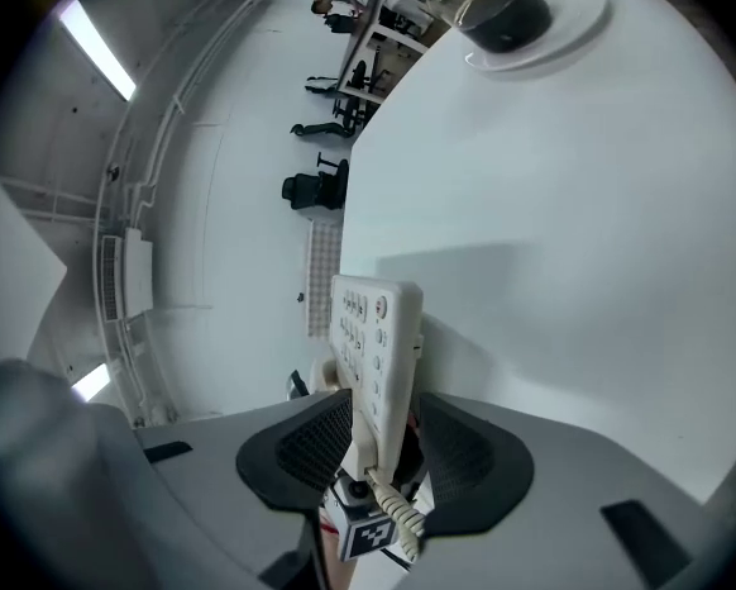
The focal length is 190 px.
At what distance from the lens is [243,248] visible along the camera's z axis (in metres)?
2.221

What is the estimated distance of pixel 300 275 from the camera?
8.338ft

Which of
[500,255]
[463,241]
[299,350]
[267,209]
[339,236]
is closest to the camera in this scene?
[500,255]

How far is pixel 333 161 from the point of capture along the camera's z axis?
2.392 meters

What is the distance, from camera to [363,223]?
14.04 inches

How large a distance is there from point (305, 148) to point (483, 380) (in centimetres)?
312.6

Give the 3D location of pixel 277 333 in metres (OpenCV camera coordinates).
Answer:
(-1.272, 0.537, 2.532)

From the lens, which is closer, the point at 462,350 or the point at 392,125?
the point at 462,350

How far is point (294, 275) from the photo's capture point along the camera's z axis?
8.238ft

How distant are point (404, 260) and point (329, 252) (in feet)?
4.550

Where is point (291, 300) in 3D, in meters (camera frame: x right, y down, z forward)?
(-1.056, 0.077, 2.549)

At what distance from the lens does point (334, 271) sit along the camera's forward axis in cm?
158.7

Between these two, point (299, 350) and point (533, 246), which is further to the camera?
point (299, 350)

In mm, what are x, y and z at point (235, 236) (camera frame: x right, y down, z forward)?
(-1710, -755, 2160)

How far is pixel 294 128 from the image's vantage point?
200.5cm

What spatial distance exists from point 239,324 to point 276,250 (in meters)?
1.120

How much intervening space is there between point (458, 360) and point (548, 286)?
0.326 ft

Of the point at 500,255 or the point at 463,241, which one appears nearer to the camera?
the point at 500,255

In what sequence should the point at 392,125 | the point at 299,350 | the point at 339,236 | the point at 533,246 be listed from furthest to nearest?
the point at 299,350 > the point at 339,236 > the point at 392,125 > the point at 533,246

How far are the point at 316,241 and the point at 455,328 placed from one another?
148.2 centimetres

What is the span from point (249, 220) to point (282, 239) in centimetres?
50.1

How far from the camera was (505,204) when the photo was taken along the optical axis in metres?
0.115

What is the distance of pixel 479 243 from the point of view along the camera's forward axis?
0.139 meters
